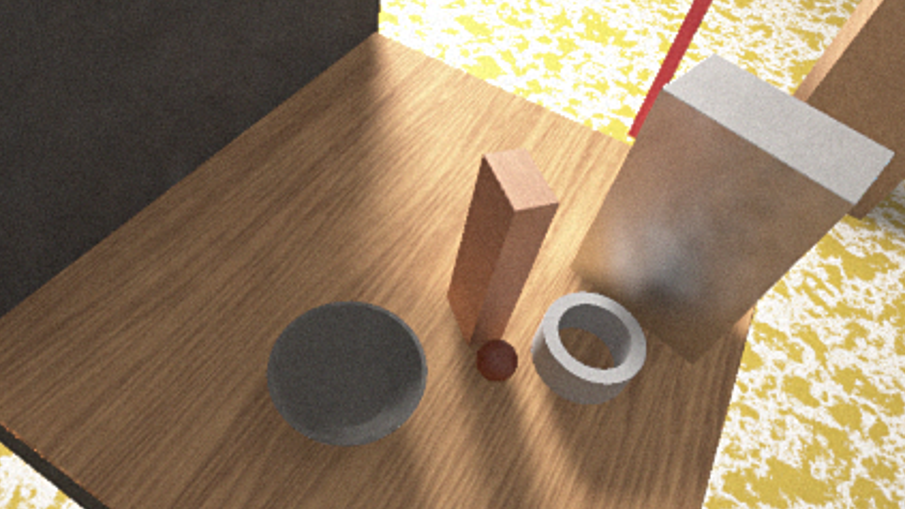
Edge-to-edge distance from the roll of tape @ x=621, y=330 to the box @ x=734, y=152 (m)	0.037
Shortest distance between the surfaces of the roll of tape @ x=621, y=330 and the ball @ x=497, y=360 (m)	0.024
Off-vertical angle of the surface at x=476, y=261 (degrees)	0
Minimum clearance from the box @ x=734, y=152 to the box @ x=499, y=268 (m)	0.119
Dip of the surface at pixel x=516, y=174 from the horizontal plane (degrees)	0
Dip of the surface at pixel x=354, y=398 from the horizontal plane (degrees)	0
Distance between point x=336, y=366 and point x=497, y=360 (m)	0.157
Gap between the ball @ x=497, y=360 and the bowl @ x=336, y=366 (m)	0.060
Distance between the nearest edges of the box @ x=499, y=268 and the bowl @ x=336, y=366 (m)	0.061
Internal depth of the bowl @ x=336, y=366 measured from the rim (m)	0.042
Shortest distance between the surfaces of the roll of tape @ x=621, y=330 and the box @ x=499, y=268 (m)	0.033
